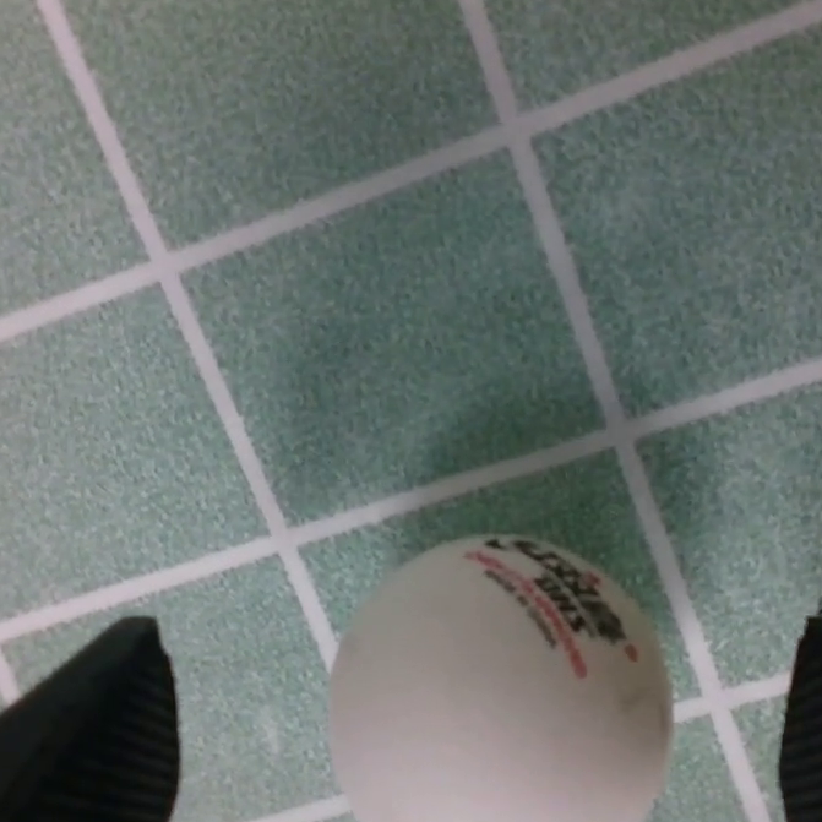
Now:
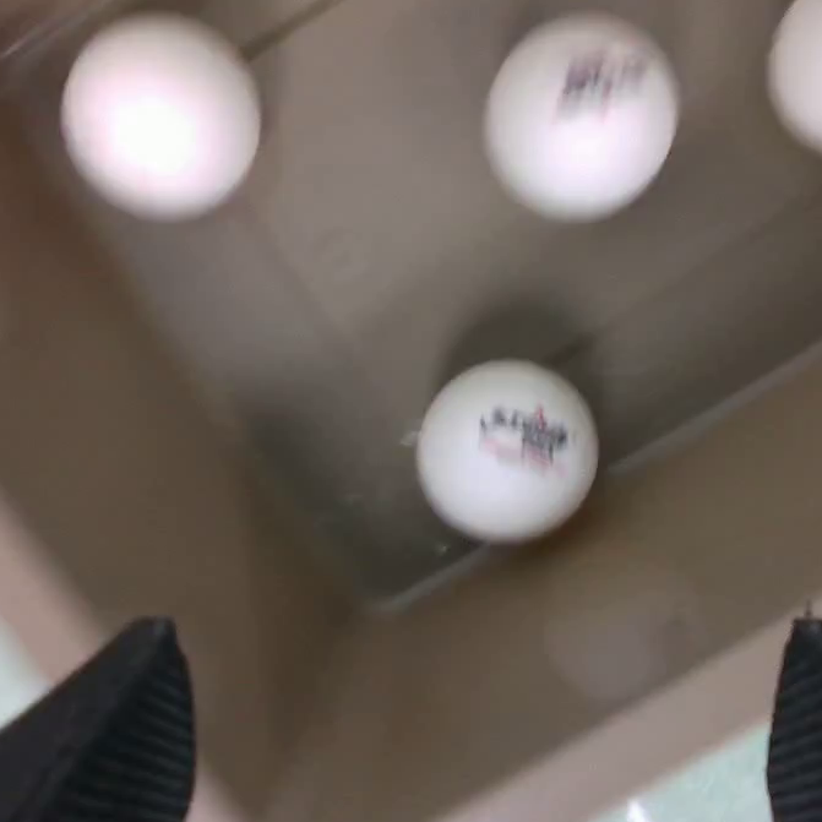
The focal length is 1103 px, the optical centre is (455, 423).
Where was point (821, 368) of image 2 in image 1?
out of view
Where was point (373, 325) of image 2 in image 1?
out of view
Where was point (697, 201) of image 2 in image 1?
out of view
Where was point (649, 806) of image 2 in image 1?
out of view
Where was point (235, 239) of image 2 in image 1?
out of view
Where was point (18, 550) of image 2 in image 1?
out of view
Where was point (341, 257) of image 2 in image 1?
out of view
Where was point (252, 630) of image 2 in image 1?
out of view
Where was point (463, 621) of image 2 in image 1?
out of view
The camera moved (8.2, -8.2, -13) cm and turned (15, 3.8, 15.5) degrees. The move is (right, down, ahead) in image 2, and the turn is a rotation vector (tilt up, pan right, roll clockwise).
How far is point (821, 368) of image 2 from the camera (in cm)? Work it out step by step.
In image 1: out of view, so can't triangulate
Depth ≈ 25.7 cm
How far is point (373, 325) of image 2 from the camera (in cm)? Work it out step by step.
In image 1: out of view, so can't triangulate
Depth ≈ 26.0 cm
